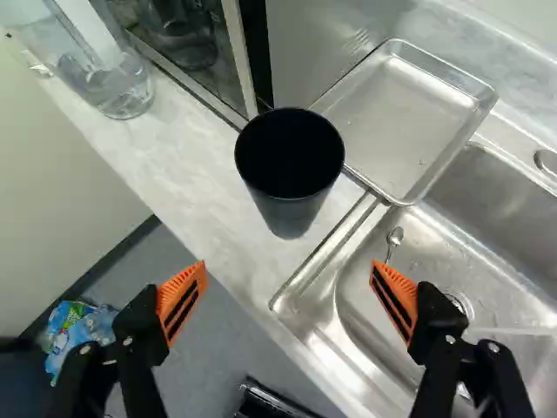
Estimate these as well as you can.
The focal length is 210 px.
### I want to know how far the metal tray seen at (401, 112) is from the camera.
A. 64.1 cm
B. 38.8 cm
B.

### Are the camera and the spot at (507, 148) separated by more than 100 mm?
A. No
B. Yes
B.

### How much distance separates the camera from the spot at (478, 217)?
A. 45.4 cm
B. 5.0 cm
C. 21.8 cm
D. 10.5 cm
A.

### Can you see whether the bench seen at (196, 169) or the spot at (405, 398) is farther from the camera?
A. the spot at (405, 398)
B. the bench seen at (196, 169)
B.

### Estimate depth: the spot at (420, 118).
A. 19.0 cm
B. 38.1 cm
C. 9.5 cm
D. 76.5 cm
B.

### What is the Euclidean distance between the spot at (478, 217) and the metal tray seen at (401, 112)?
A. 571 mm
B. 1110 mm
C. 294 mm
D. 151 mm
C.

